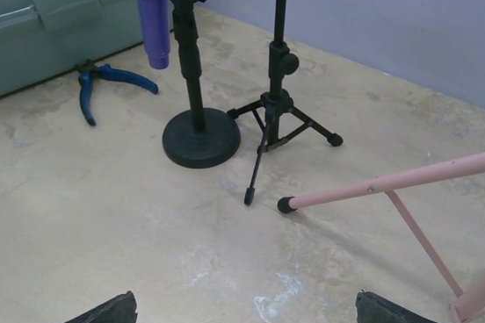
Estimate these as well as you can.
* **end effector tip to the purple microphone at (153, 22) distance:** 370 millimeters
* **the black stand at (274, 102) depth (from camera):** 448 millimeters
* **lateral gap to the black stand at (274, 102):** right 33 millimeters
